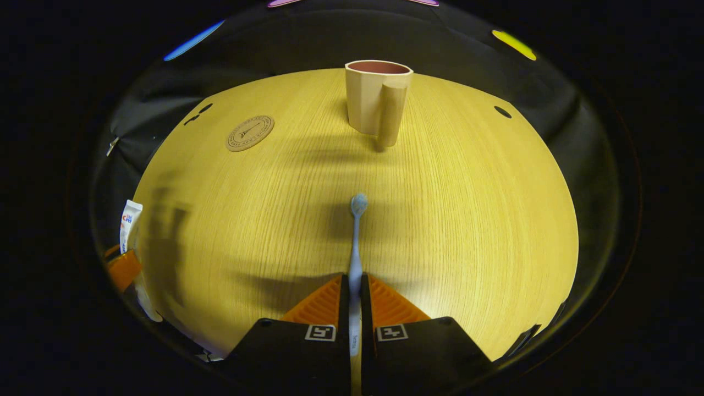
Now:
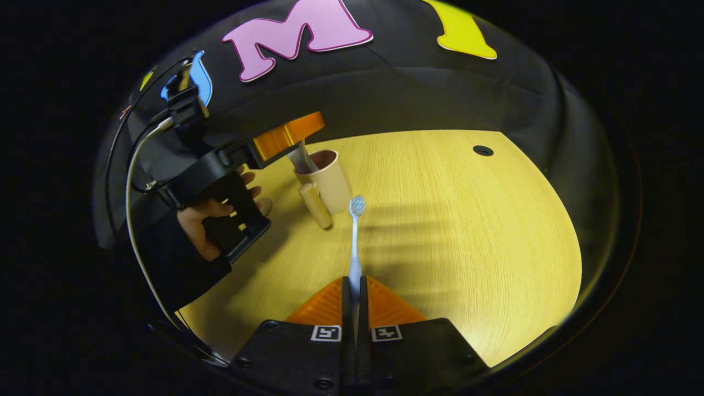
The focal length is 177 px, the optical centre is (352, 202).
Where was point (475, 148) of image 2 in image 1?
[496, 108]
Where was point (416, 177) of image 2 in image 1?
[460, 117]
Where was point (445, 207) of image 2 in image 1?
[494, 151]
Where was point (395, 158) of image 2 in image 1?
[430, 94]
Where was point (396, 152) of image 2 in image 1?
[429, 89]
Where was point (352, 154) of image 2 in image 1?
hidden
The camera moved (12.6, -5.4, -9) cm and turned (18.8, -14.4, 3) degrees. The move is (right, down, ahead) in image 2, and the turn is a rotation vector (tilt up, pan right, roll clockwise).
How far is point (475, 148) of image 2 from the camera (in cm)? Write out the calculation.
In image 1: (496, 108)
Lens distortion: too large to triangulate
Depth by eye ≈ 33.7 cm
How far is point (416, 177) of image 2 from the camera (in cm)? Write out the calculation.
In image 1: (460, 117)
Lens distortion: too large to triangulate
Depth by eye ≈ 32.2 cm
